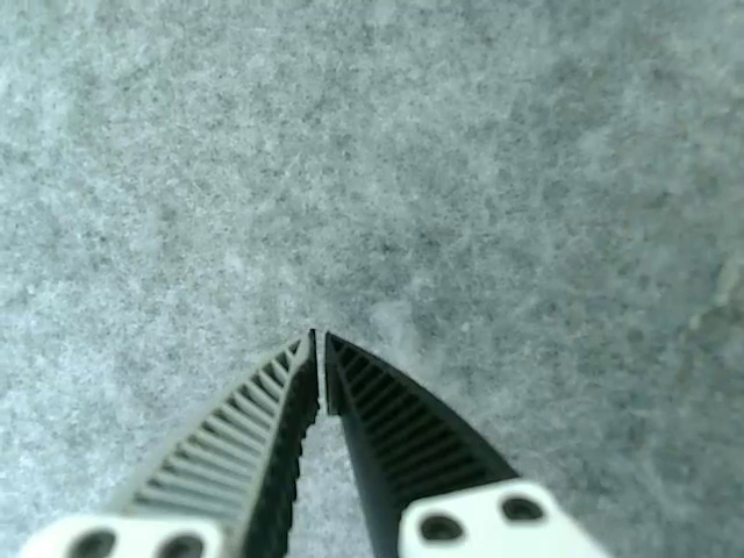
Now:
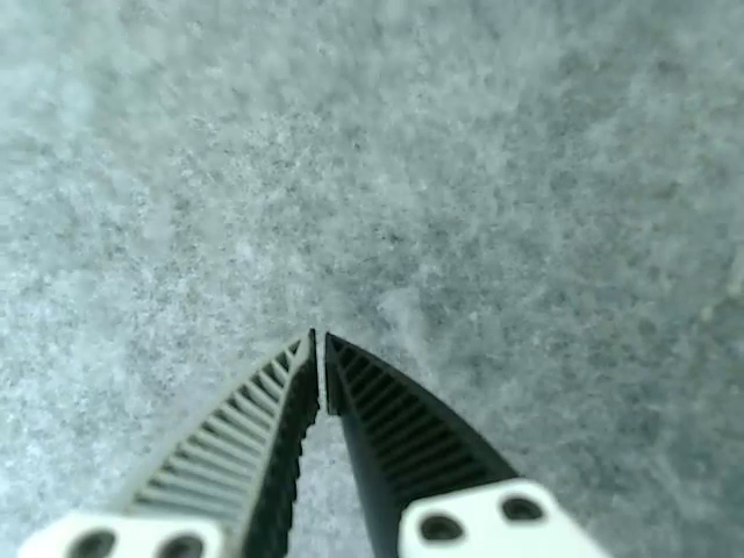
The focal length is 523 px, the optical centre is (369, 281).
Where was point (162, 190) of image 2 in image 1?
[147, 199]
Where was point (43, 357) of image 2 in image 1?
[31, 369]
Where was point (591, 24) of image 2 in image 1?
[584, 30]
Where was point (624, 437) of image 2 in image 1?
[612, 442]
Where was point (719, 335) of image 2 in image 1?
[705, 343]
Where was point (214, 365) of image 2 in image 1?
[206, 376]
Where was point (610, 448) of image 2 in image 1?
[598, 452]
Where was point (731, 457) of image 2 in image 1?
[715, 460]
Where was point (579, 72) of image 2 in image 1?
[573, 79]
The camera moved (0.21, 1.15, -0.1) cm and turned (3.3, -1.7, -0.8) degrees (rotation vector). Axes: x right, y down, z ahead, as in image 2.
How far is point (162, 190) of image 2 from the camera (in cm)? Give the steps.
Match in image 1: (147, 199)
Lens distortion: small
With the camera's turn undone = (147, 199) rotated by (-3.3, 1.7, 0.8) degrees = (168, 227)
Shift in y = 227 − 190 = 37 px
Pixels from centre = 227 − 281 = -54 px
Depth = (focal length × move down − pixels from centre × move ahead) ÷ shift = (523 × 1.15 − (-54) × (-0.1)) ÷ 37 = (601.45 − 5.4) ÷ 37 = 596.05 ÷ 37 = 16.1 cm
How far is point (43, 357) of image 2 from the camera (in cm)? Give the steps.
Match in image 1: (31, 369)
Lens distortion: small
With the camera's turn undone = (31, 369) rotated by (-3.3, 1.7, 0.8) degrees = (48, 394)
Shift in y = 394 − 357 = 37 px
Pixels from centre = 394 − 281 = 113 px
Depth = (focal length × move down − pixels from centre × move ahead) ÷ shift = (523 × 1.15 − 113 × (-0.1)) ÷ 37 = (601.45 − (-11.3)) ÷ 37 = 612.75 ÷ 37 = 16.6 cm
